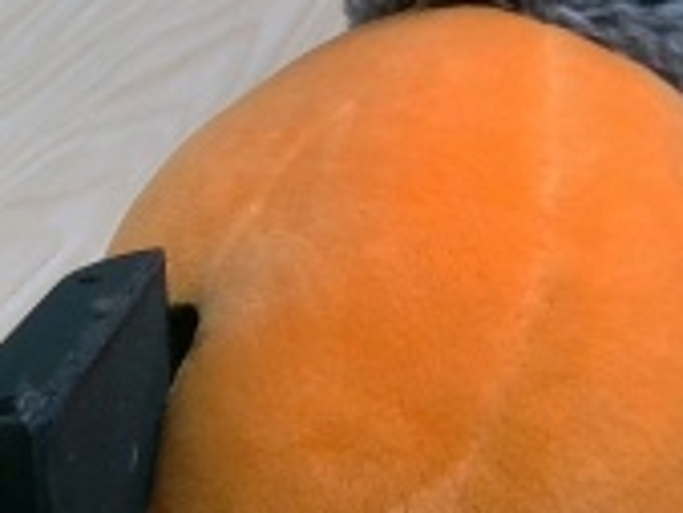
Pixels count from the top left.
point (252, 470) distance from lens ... 3.4 in
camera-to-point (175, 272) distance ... 4.3 in
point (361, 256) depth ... 3.5 in
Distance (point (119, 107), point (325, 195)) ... 8.2 in
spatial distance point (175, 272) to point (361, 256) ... 1.1 in
